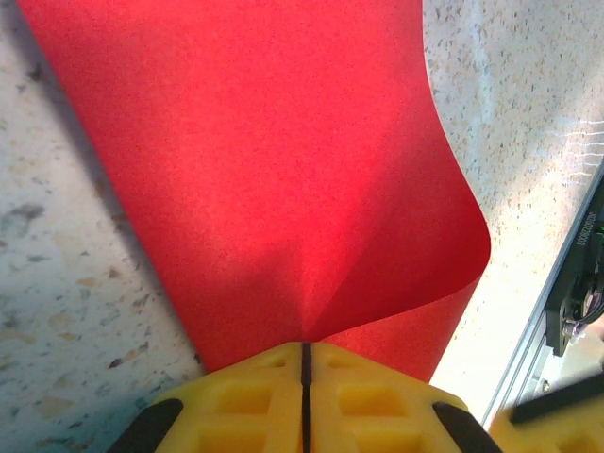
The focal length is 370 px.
Does the bench near (x=57, y=283) or the paper near (x=283, y=170) sit farther from the camera? Reply in plain English. -> The paper is further.
What's the distance from my viewpoint to the spot at pixel (x=170, y=104) (millimeters)? No need to be exact. Reply in plain English. -> It's about 62 millimetres away.
How far into the scene is the spot at pixel (x=483, y=348), counting from the camera (millimeters)? No need to be exact. Reply in plain English. -> It's about 199 millimetres away.
How far is the spot at pixel (x=215, y=107) from me, looking through this camera (millimeters)? No need to be exact. Reply in plain English. -> 68 millimetres.
Depth to the spot at pixel (x=216, y=385), please. (Unit: millimeters) No need to be exact. Reply in plain English. -> Around 68 millimetres.
depth of the spot at pixel (x=244, y=90)
(Unit: millimeters) No need to be exact. Reply in plain English. -> Depth: 72 millimetres.
